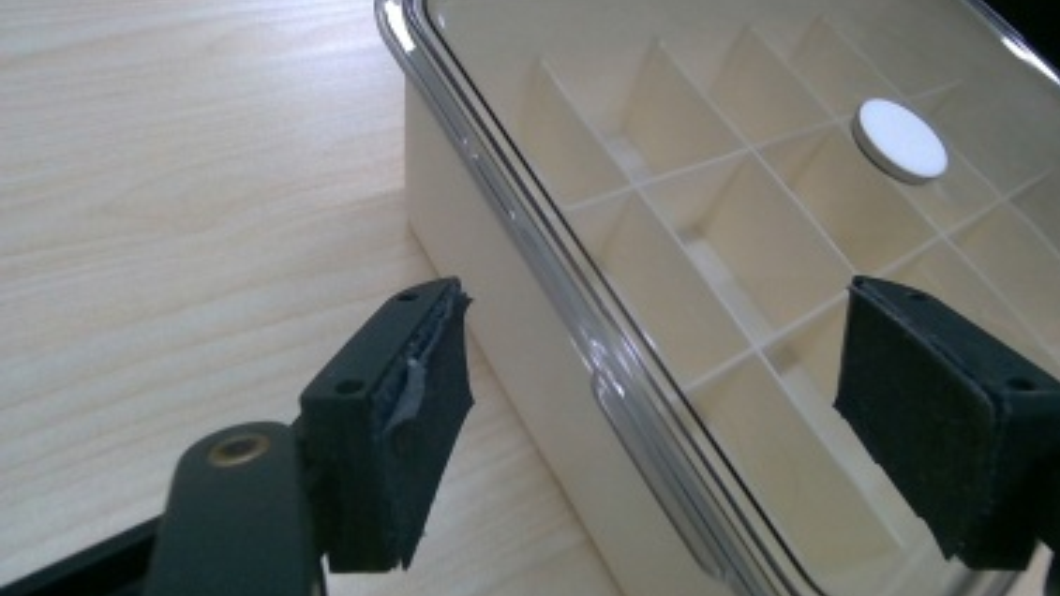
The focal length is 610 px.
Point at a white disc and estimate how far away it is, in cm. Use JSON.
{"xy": [901, 139], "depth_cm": 20.7}
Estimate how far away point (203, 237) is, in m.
0.20
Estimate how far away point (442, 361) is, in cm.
8.8
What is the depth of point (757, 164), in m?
0.23
